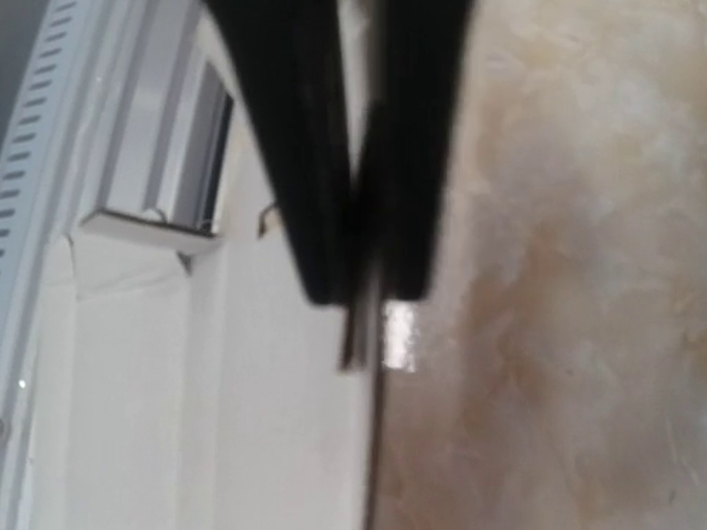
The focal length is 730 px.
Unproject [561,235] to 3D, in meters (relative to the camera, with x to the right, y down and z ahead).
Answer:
(0.068, -0.010, 0.232)

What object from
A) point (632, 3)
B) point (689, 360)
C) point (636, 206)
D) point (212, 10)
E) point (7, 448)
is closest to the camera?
point (212, 10)

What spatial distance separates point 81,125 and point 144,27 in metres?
0.059

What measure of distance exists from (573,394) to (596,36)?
13.0 cm

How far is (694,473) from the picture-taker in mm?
191

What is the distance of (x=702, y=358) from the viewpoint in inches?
7.91

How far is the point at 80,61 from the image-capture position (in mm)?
363

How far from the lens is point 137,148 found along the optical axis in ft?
1.058

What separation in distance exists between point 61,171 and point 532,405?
0.248 meters

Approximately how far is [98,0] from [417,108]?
36.0 centimetres

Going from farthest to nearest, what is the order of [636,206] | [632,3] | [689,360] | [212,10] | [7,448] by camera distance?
[7,448] → [632,3] → [636,206] → [689,360] → [212,10]

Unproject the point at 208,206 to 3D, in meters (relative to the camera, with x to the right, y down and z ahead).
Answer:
(-0.060, -0.024, 0.294)

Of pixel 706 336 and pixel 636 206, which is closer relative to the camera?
pixel 706 336

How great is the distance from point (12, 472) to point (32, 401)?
0.032m

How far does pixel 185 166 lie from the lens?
0.307m

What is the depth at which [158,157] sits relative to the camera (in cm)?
31.4

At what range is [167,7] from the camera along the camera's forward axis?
0.350 metres

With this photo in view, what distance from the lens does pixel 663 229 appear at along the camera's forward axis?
21.8 centimetres

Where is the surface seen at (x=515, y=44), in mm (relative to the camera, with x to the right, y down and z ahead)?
(61, -83, 263)

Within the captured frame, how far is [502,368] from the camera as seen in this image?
0.224 metres

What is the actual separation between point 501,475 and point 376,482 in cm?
4.1

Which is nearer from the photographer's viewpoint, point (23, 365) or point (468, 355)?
point (468, 355)

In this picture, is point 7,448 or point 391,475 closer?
point 391,475
